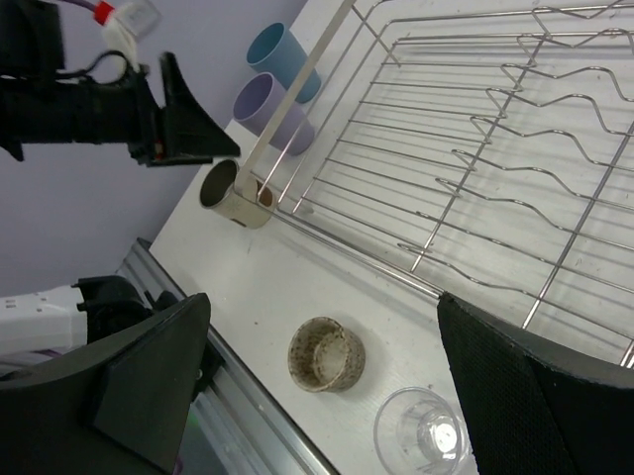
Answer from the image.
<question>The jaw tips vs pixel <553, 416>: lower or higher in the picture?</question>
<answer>higher</answer>
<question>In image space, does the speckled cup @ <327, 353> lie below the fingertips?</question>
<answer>yes</answer>
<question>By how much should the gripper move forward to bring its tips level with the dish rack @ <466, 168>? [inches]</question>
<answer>9.2</answer>
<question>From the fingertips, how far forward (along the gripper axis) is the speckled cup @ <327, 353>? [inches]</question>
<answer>3.6</answer>
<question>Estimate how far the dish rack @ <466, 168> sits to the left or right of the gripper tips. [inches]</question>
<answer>right 5.8</answer>
